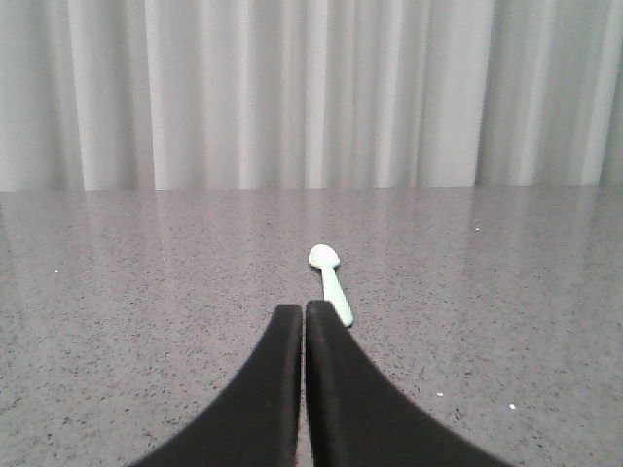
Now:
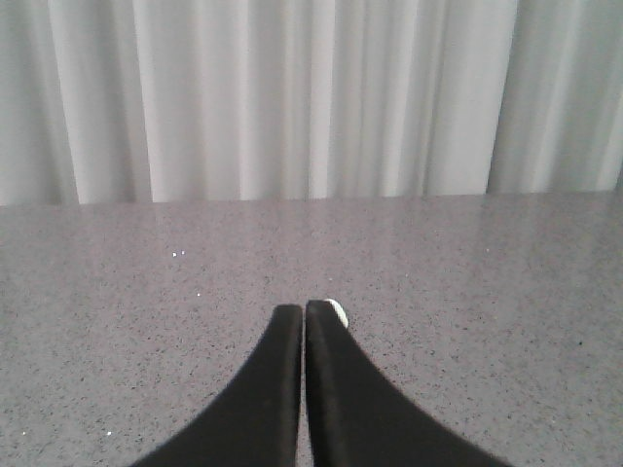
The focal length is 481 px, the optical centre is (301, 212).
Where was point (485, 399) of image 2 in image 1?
[471, 312]
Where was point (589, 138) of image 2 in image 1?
[570, 135]
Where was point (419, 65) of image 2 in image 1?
[406, 62]
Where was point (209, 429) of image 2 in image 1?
on the gripper
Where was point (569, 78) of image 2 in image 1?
[547, 75]
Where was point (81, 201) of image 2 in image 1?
[86, 188]
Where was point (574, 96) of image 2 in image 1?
[553, 94]
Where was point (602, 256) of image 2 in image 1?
[585, 224]
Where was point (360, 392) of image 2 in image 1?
on the gripper
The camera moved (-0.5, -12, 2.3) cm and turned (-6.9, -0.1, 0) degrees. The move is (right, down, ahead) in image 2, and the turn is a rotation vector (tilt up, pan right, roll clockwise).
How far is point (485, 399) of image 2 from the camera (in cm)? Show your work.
Same point in image 1: (471, 312)
Lens distortion: small
Corrected for the turn = (471, 312) rotated by (6.9, 0.1, 0) degrees = (469, 253)
Parallax in y = 253 - 399 = -146 px
Pixels from centre = 253 - 212 = 41 px
Depth = (focal length * move down - pixels from centre * move ahead) / parallax = (481 * (-12) - 41 * 2.3) / (-146) = (-5772 - 94.3) / (-146) = -5866.3 / (-146) = 40.2 cm
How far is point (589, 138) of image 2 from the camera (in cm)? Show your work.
Same point in image 1: (570, 135)
Lens distortion: small
Corrected for the turn = (570, 135) rotated by (6.9, 0.1, 0) degrees = (578, 74)
Parallax in y = 74 - 138 = -64 px
Pixels from centre = 74 - 212 = -138 px
Depth = (focal length * move down - pixels from centre * move ahead) / parallax = (481 * (-12) - (-138) * 2.3) / (-64) = (-5772 - (-317.4)) / (-64) = -5454.6 / (-64) = 85.2 cm
